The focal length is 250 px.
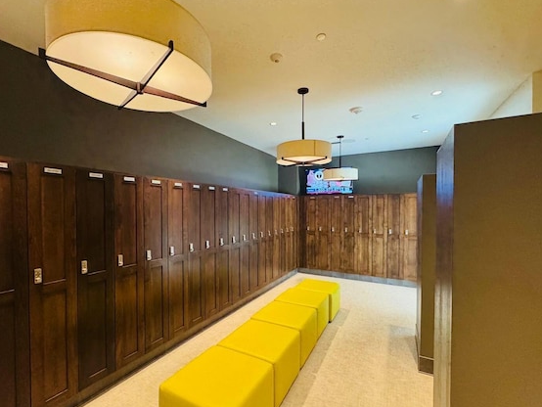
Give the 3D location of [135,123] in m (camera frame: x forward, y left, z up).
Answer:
(3.28, 1.79, 1.04)

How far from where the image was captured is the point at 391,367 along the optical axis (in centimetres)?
290

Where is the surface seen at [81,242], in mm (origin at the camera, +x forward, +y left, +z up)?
(2204, 1739, -358)

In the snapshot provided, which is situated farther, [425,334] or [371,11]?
[425,334]

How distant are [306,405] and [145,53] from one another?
115 inches

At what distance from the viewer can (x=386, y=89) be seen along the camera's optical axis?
332cm

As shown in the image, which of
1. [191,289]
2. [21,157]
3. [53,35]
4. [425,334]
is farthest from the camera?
[191,289]

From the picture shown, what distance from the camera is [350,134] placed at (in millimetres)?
5336

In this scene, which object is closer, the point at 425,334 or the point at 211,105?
the point at 425,334

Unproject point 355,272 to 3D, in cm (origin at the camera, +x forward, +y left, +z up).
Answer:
(666, -219, -183)

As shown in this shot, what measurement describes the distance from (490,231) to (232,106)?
332cm

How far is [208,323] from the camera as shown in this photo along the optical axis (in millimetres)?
3771

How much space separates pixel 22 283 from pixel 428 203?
387 centimetres

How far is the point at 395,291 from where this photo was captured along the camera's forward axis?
5.75 m

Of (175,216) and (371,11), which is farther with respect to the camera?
(175,216)

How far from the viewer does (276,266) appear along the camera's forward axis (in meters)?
5.96

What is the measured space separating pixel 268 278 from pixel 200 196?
9.23 feet

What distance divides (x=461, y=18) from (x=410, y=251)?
16.7 ft

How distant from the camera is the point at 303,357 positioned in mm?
2789

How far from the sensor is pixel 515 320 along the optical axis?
1.14 m

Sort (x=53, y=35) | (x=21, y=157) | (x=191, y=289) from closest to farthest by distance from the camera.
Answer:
(x=53, y=35), (x=21, y=157), (x=191, y=289)

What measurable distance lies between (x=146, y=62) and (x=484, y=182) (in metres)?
1.67

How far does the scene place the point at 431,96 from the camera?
357 centimetres
